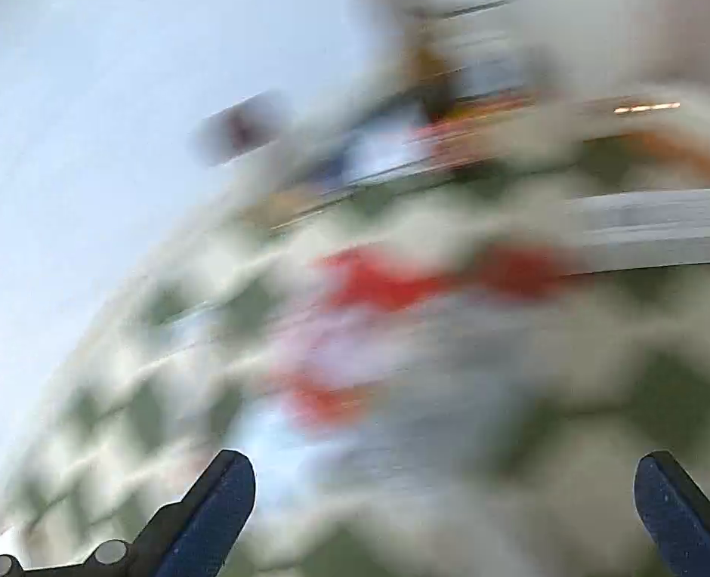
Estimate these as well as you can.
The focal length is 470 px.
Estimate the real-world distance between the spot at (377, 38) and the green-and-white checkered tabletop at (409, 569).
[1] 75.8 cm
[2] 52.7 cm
[2] 52.7 cm
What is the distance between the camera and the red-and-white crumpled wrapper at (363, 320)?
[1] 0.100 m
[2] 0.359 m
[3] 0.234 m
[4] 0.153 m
[2] 0.359 m
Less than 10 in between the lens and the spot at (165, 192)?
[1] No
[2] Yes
[1] No
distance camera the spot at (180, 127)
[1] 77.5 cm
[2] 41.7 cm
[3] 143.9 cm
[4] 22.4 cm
[2] 41.7 cm
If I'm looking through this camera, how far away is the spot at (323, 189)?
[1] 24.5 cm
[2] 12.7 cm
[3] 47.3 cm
[3] 47.3 cm
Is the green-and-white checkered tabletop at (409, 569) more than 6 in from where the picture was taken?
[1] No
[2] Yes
[2] Yes
